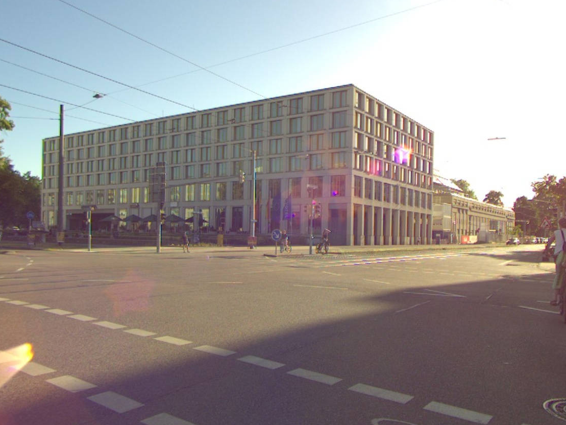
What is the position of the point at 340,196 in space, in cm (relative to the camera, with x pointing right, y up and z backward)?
(851, 217, -7560)

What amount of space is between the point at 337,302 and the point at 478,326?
271cm

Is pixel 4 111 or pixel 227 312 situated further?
pixel 4 111

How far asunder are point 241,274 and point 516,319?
27.2 feet

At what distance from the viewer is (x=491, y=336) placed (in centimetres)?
714

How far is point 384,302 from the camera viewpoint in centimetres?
996

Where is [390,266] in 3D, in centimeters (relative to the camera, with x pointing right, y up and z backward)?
(441, -214, -2097)

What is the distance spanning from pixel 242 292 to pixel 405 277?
7.14 meters

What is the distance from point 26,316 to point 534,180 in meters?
61.5

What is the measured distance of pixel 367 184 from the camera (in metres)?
81.1

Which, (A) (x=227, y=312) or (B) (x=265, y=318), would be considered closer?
(B) (x=265, y=318)

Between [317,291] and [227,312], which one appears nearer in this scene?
[227,312]

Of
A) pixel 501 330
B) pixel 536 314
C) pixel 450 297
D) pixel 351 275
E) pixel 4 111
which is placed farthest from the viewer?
pixel 4 111

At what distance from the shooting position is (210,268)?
16.7 meters

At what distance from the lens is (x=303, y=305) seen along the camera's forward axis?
30.3 feet

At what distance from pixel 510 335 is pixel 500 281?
9.07 meters

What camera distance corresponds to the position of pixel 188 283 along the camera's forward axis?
11.9 metres

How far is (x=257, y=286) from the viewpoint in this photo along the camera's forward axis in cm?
1177

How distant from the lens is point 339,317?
8.07 meters

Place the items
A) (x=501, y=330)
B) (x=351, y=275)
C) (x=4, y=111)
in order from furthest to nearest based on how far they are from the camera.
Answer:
1. (x=4, y=111)
2. (x=351, y=275)
3. (x=501, y=330)

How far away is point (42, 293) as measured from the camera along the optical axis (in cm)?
944

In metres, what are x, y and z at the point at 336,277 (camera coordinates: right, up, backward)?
(1.53, -1.81, -14.61)

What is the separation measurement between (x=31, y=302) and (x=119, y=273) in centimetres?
651
